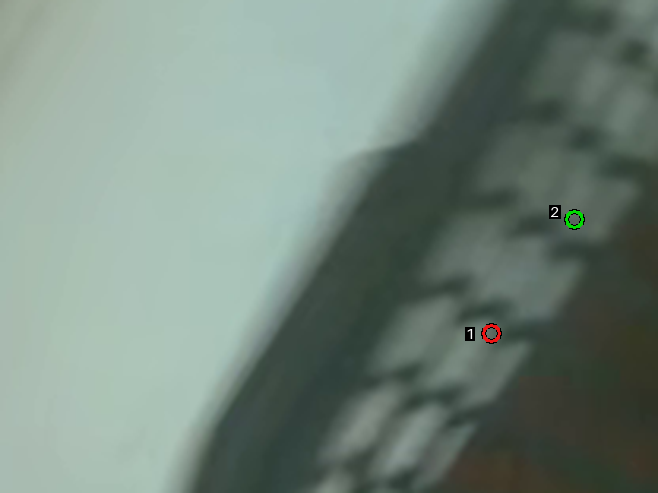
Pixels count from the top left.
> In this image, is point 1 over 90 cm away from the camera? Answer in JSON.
{"value": false}
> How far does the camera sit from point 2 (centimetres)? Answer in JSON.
{"value_cm": 38.2}
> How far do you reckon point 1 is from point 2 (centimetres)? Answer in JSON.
{"value_cm": 5.2}
